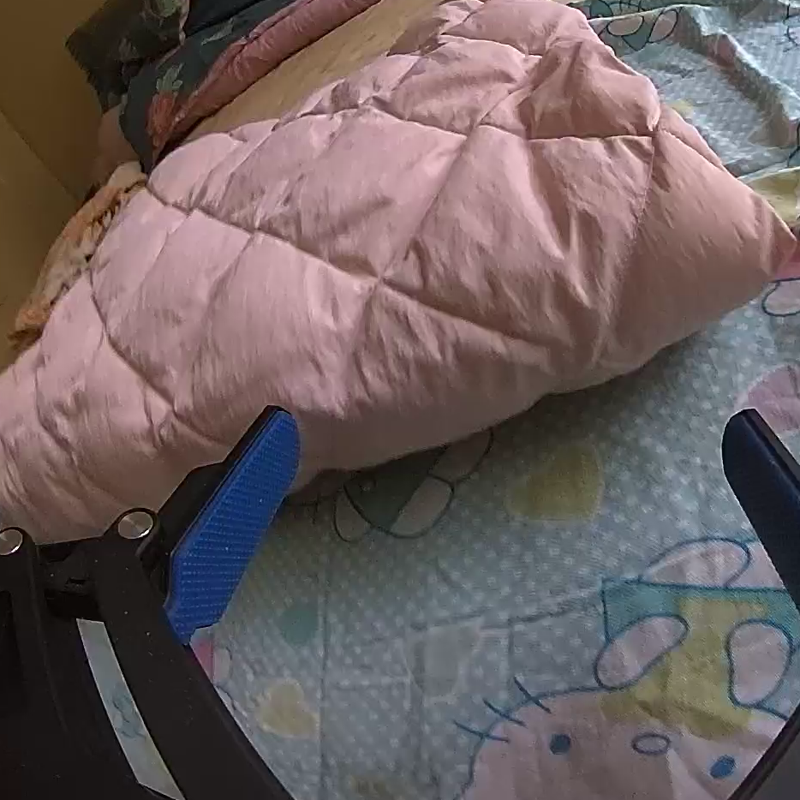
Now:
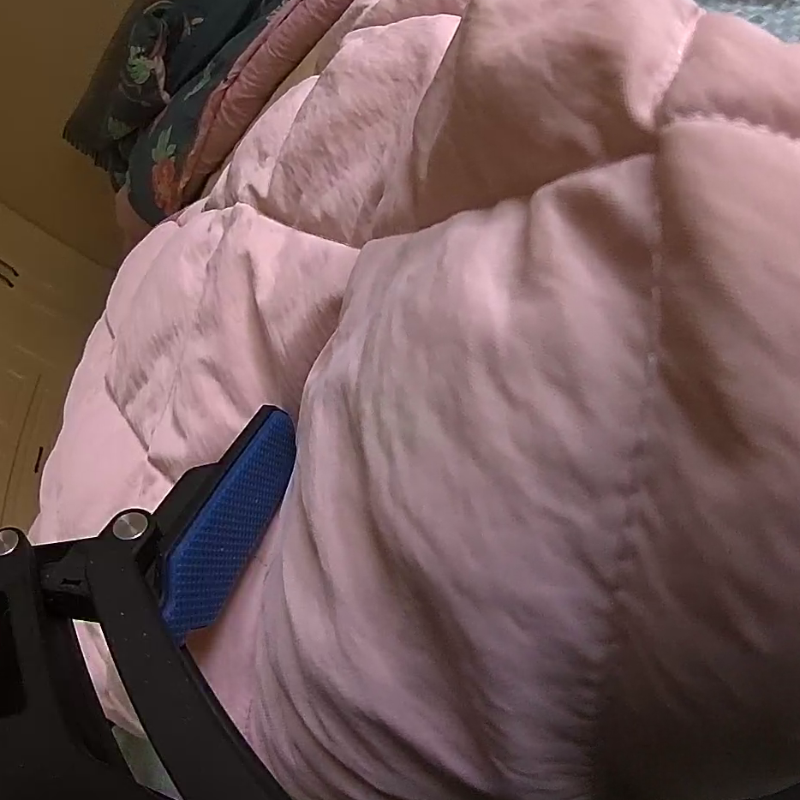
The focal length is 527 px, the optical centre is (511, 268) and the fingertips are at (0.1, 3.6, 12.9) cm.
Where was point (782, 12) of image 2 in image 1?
[684, 79]
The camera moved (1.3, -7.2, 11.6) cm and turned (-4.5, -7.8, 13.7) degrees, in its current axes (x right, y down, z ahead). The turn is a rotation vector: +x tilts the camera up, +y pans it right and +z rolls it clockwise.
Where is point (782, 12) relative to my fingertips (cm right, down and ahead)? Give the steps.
Same point in image 1: (684, 79)
Lens distortion: too large to triangulate
Depth ≈ 15.4 cm
Right of the camera ≈ 9.7 cm
Down from the camera ≈ -9.2 cm
From the fingertips = (right, down, depth) − fingertips = (9.7, -9.2, 15.4) − (0.1, 3.6, 12.9) = (9.6, -12.8, 2.5) cm
Would the fingertips close on that exact spot? no
